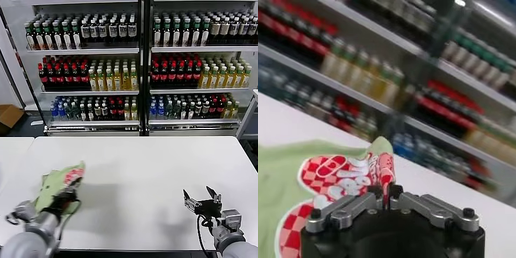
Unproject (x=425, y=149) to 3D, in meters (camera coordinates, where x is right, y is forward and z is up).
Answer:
(0.241, 1.502, -0.133)

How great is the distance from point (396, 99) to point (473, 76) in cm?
47.0

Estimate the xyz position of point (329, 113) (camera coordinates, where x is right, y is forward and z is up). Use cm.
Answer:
(-33.1, 129.9, 8.9)

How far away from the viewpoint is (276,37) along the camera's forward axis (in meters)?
1.146

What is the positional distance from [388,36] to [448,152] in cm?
89.7

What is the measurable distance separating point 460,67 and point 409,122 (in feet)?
1.385

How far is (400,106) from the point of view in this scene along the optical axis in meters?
1.252

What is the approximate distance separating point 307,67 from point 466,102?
922 mm

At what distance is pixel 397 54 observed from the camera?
1.517 metres

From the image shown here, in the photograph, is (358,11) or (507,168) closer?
(358,11)

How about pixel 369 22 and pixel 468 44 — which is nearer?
pixel 369 22

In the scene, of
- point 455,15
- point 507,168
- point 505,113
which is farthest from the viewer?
point 505,113

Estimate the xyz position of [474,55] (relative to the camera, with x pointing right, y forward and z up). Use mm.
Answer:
(477, 1313, 406)

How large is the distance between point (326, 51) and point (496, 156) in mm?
1235

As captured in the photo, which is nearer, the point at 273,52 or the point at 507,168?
the point at 273,52

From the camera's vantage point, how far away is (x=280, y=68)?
1328mm

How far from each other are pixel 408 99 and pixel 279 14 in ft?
2.531

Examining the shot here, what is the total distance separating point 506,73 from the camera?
54.36 inches

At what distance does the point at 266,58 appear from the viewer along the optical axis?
1.362m

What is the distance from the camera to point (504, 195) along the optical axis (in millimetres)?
1648

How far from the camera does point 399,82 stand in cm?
131.4

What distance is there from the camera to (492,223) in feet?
1.993

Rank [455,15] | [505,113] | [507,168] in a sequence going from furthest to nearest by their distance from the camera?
[505,113] > [507,168] > [455,15]
